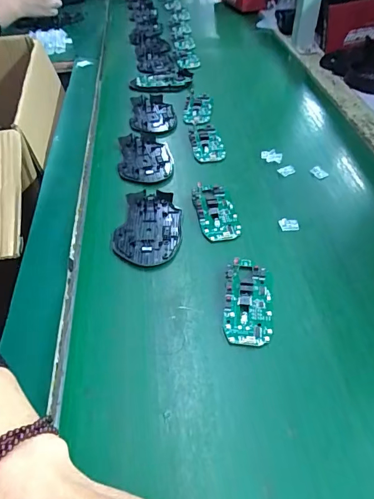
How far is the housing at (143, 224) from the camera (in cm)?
45.5
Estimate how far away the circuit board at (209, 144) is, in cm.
58.1
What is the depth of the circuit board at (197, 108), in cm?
64.2
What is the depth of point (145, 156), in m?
0.546
